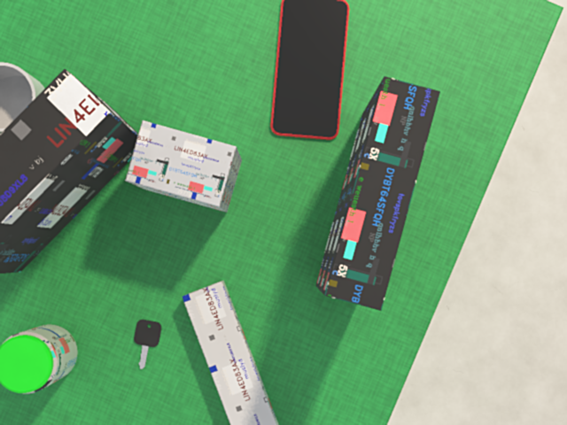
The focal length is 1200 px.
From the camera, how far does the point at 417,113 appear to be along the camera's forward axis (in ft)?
3.353

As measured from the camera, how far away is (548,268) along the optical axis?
1.987 metres

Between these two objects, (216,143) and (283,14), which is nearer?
(216,143)

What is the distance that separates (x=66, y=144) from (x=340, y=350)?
42.4 centimetres

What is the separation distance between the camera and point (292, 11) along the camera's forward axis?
4.256ft

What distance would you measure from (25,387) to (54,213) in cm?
17.1

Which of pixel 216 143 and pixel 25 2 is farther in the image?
pixel 25 2

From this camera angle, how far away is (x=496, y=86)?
1.303 meters

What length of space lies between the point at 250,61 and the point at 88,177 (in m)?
0.240

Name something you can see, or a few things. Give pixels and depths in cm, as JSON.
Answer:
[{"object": "box", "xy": [184, 166], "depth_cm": 113.5}]

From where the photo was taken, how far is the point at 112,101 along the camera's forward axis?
4.273ft

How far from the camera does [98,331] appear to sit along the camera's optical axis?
129.4 cm

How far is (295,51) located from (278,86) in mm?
42

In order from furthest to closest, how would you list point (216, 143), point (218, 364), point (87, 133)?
point (218, 364)
point (216, 143)
point (87, 133)

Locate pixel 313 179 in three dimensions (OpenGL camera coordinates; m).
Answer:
(0.032, 0.036, -1.300)

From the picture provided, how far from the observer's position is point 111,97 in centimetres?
130.3

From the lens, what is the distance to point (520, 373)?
6.500 feet

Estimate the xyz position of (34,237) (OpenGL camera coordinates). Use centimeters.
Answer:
(-24.9, -2.5, -119.5)
